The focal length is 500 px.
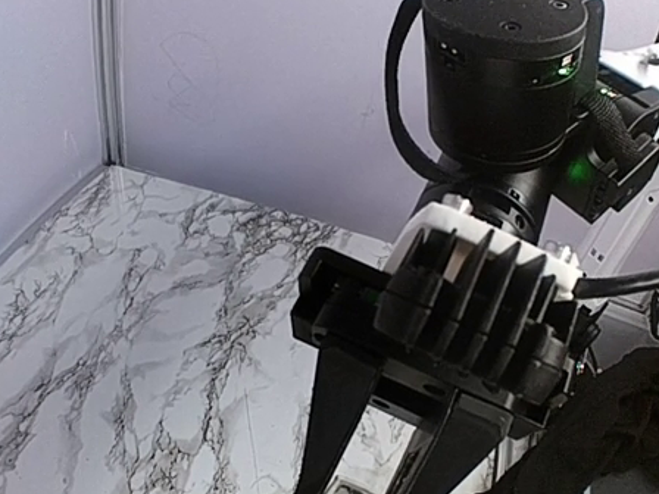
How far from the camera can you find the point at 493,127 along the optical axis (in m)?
0.163

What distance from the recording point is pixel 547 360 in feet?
0.252

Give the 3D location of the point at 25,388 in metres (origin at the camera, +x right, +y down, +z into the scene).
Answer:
(-0.345, 0.154, 0.474)

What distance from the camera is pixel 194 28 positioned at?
0.705 metres

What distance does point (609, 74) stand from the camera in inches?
9.45

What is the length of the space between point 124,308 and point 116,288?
0.036 metres

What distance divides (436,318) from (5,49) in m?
0.706

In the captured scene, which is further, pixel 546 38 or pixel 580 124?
pixel 580 124

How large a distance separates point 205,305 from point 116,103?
1.455 ft

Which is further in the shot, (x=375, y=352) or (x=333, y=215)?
(x=333, y=215)

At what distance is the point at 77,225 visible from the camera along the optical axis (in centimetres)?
69.2

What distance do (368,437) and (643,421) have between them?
33.5 centimetres

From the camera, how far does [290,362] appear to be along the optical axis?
56.7cm

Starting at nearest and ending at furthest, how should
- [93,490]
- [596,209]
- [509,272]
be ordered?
[509,272] < [596,209] < [93,490]

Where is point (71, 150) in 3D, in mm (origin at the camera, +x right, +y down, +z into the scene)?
(-435, -170, 757)

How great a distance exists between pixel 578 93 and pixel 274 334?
480mm

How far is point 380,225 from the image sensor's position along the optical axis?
0.817 m

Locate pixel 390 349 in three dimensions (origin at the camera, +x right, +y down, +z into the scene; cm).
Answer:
(1.9, 3.2, 15.3)

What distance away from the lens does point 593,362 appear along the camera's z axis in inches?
25.12

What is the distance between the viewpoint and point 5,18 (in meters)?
0.520

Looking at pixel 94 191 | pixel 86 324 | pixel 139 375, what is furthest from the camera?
pixel 94 191

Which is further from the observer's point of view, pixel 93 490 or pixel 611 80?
pixel 93 490

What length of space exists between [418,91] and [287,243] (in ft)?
0.951
